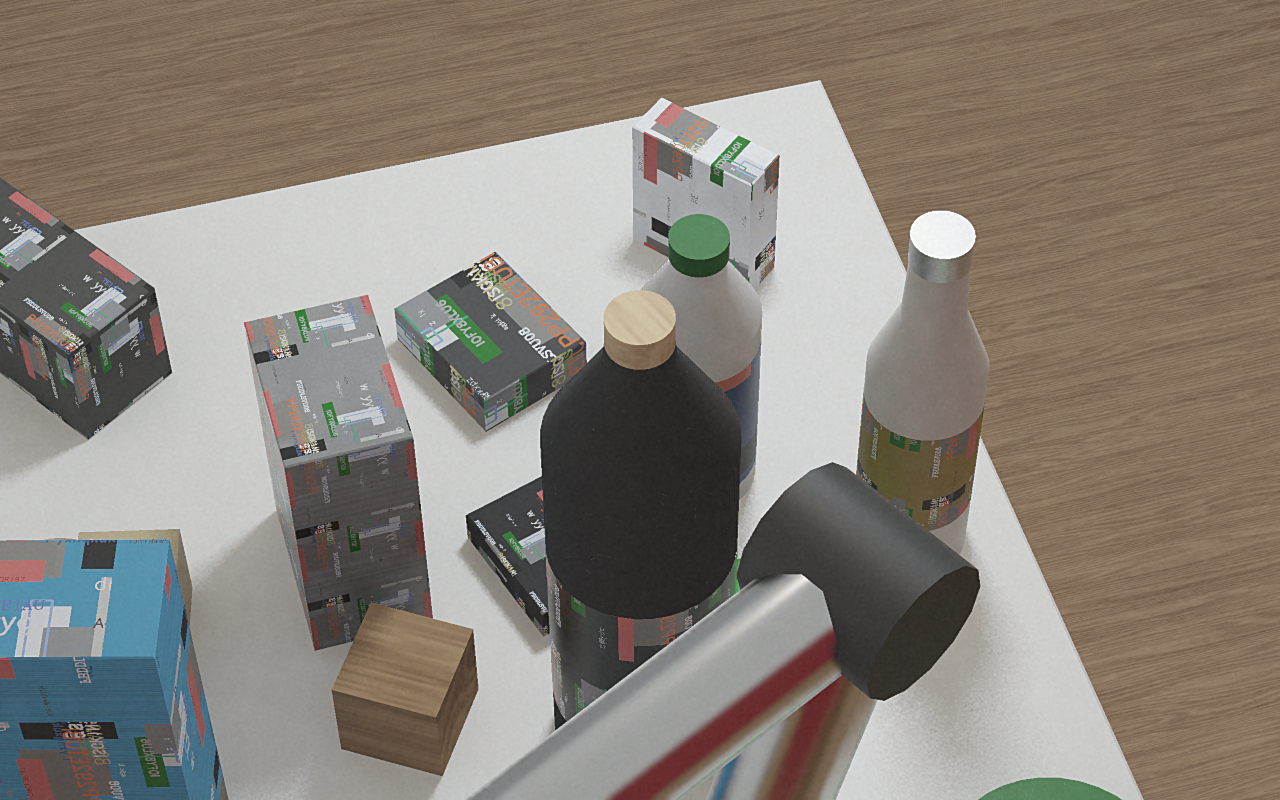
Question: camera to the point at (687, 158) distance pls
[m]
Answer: around 1.54 m

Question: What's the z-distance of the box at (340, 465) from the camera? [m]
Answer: around 1.33 m

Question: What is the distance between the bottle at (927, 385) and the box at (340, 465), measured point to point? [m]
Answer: around 0.28 m

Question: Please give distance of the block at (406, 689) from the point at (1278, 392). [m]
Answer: around 1.44 m

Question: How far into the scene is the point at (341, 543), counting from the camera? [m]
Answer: around 1.38 m

